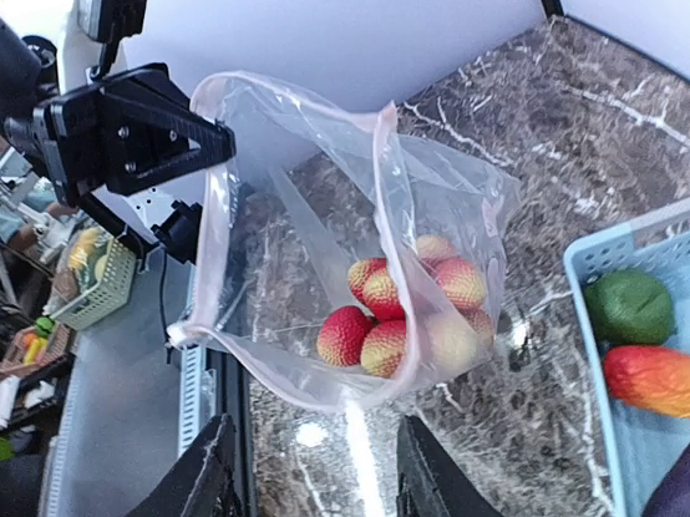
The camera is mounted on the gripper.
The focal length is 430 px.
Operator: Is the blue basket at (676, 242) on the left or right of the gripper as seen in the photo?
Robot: right
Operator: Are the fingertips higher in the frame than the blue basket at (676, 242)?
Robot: no
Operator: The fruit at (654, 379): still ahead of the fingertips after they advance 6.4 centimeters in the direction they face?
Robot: yes
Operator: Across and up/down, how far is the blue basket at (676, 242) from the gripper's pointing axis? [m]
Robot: right 0.311 meters, down 0.050 meters
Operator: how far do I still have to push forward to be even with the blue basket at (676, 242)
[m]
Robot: 0.179 meters
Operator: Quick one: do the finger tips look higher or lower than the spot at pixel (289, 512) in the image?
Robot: higher
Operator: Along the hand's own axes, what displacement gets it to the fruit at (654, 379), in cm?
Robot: right 24.7 centimeters, down 11.6 centimeters, forward 9.4 centimeters
